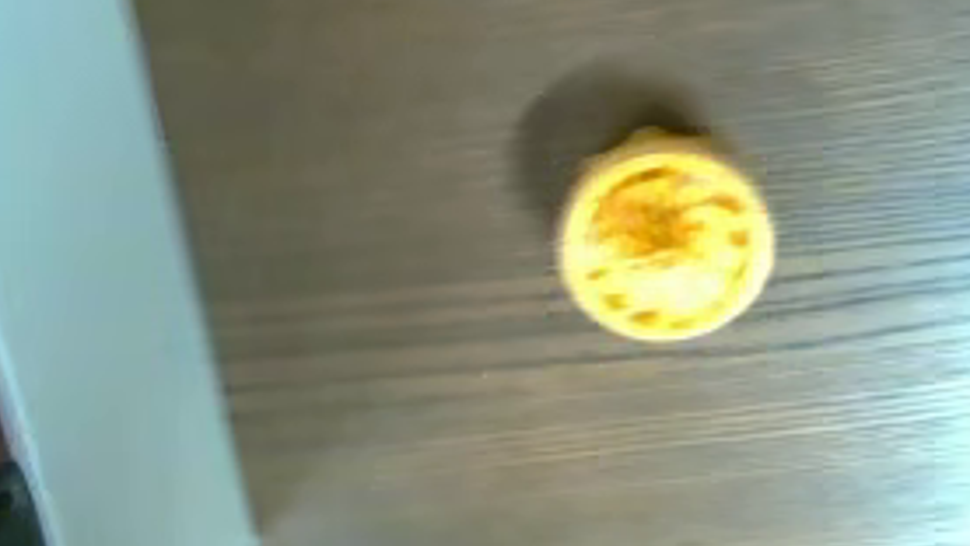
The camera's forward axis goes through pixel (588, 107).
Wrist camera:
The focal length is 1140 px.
Along the camera axes (x right, y up, z forward), how far is the ribbed yellow plastic toy from the camera in each direction? Give signed values in centimeters.
[1.9, -2.8, 28.3]

